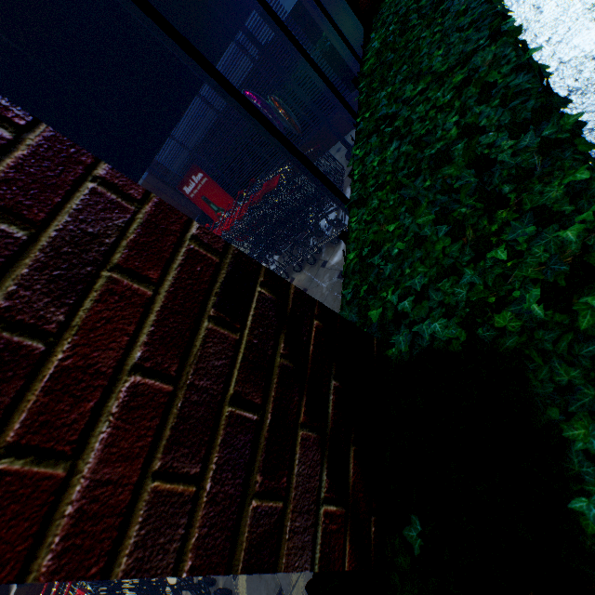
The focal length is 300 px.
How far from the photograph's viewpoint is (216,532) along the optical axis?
584 millimetres

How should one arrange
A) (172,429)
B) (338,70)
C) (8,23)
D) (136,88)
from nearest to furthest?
(172,429)
(8,23)
(136,88)
(338,70)

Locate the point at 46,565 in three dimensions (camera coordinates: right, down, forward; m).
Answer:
(-0.36, 0.38, 0.42)

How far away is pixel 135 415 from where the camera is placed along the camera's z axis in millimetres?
551

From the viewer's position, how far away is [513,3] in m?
3.39

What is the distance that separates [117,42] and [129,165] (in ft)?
2.26

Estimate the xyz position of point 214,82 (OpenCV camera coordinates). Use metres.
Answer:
(-0.41, -1.07, 1.48)

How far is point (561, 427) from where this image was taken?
2.30ft

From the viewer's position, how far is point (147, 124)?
1.44 metres

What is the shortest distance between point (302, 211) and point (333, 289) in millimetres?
992

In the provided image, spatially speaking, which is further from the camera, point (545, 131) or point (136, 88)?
point (136, 88)

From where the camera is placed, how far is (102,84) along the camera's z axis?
1.33 metres

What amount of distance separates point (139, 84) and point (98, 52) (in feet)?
0.61

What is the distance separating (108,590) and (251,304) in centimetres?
292

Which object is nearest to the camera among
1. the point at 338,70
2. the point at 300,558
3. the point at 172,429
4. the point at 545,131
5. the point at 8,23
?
the point at 172,429

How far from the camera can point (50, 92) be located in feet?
3.86

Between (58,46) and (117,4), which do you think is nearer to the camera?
(58,46)

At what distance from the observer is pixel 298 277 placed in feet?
13.5

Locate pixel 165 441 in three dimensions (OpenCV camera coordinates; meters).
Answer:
(-0.25, 0.28, 0.57)

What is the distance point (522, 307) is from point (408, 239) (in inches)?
21.9

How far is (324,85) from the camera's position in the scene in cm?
238

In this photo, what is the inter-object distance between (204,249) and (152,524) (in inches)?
22.7
